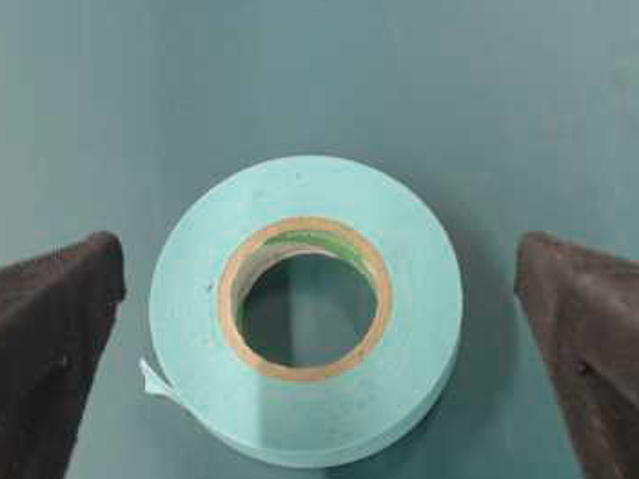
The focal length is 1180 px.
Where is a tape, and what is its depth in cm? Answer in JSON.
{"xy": [338, 410], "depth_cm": 19.2}
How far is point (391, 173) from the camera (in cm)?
22.1
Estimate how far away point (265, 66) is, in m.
0.233
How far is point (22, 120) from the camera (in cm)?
23.5
